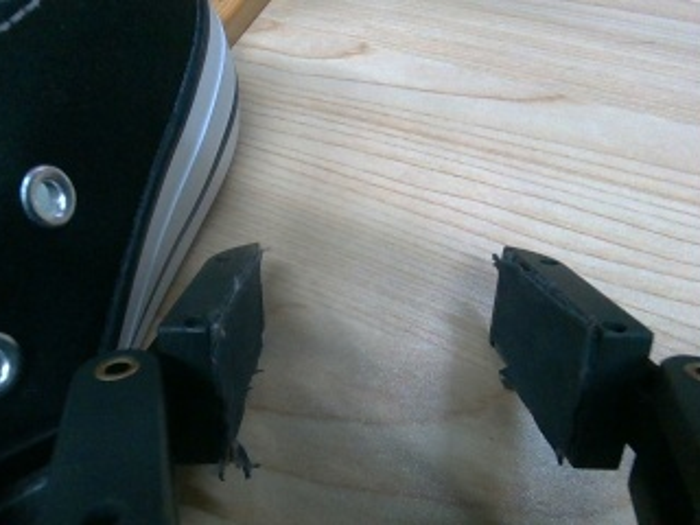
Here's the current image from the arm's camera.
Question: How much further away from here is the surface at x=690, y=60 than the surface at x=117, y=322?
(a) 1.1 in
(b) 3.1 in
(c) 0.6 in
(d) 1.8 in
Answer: b

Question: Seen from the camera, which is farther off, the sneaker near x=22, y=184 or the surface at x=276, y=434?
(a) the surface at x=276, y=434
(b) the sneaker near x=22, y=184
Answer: a

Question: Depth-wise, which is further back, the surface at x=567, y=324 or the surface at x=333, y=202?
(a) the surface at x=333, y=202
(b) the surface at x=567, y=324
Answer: a

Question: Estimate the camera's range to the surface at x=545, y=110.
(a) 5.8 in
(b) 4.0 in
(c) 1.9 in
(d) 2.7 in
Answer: a

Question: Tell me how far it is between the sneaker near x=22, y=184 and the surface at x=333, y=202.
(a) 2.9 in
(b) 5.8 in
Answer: a

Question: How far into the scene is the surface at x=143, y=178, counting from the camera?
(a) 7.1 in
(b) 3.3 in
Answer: b

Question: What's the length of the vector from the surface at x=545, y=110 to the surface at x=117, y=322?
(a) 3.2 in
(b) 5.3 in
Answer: b

